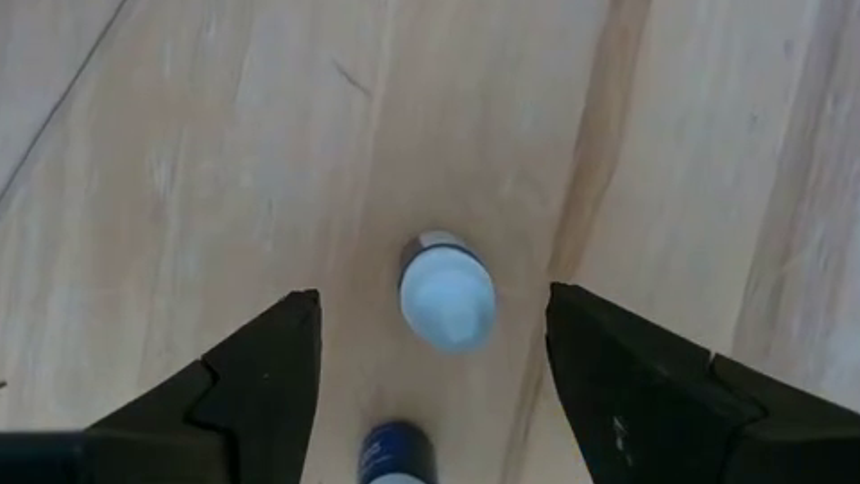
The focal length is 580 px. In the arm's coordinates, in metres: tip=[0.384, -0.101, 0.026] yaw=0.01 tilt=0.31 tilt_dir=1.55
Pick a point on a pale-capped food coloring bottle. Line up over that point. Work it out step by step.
Pale-capped food coloring bottle: at (445, 296)
Spot straight below the gripper: (429, 300)
Gap right in the image: about 0.002 m
Gap up in the image: about 0.002 m
Image right, in the arm's axes = (cos(yaw), sin(yaw)) = (cos(0.01), sin(0.01)) = (1.000, 0.010)
Image up, in the arm's axes = (-sin(yaw), cos(yaw)) = (-0.010, 1.000)
Move = gap right * image right + gap up * image up = 0.002 * (1.000, 0.010) + 0.002 * (-0.010, 1.000) = (0.002, 0.002) m
Target = tip + move = (0.384, -0.101) + (0.002, 0.002) = (0.386, -0.099) m
Distance to move = sqrt(0.002^2 + 0.002^2) = 0.003 m
Lined up to begin with (within 0.02 m)? 0.003 < 0.02, so yes
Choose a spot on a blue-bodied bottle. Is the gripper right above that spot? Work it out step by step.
Blue-bodied bottle: at (395, 472)
Spot straight below the gripper: (429, 300)
Gap right in the image: about -0.006 m
Gap up in the image: about -0.037 m
Image right, in the arm's axes = (cos(yaw), sin(yaw)) = (cos(0.01), sin(0.01)) = (1.000, 0.010)
Image up, in the arm's axes = (-sin(yaw), cos(yaw)) = (-0.010, 1.000)
Move = gap right * image right + gap up * image up = -0.006 * (1.000, 0.010) + (-0.037) * (-0.010, 1.000) = (-0.006, -0.037) m
Target = tip + move = (0.384, -0.101) + (-0.006, -0.037) = (0.378, -0.138) m
Distance to move = sqrt((-0.006)^2 + (-0.037)^2) = 0.037 m
Lined up (within 0.02 m)? 0.037 >= 0.02, so no
